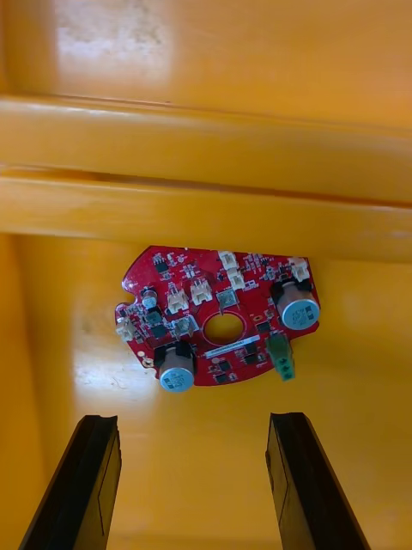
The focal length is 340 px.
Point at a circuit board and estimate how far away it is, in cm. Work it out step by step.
Position in the image: (169, 295)
Edge pixels: (116, 311), (318, 326)
Span in pixels = √((318 - 116)² + (326 - 311)²) = 203 px
Real span ≈ 9.7 cm
Distance = focal length · real span / span in pixels = 340 · 9.7 / 203 = 16.2 cm
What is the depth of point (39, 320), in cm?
17.3
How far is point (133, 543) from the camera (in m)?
0.237
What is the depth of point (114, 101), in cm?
13.5
